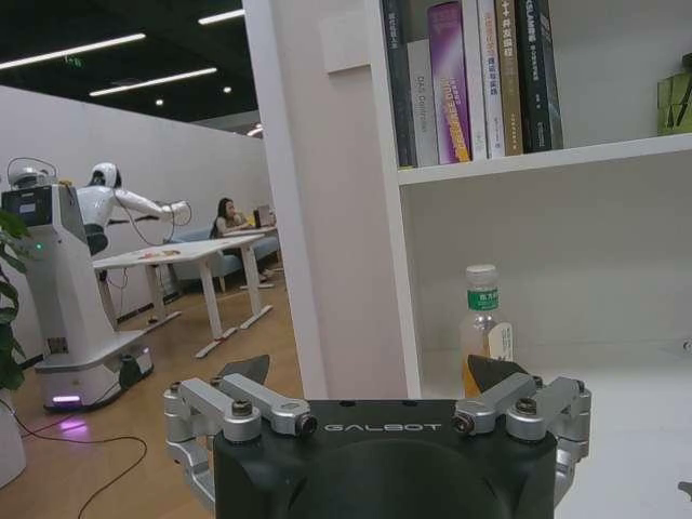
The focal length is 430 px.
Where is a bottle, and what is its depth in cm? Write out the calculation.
Position in the image: (487, 332)
Endpoints: (461, 331), (511, 329)
Span in the image = √((511 − 461)² + (331 − 329)²) = 50 px
True span ≈ 6.7 cm
Depth = focal length × true span ÷ span in the image = 430 × 6.7 ÷ 50 = 57.6 cm
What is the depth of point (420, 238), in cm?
78.1
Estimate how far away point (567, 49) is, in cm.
67.1
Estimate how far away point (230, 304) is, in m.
4.499
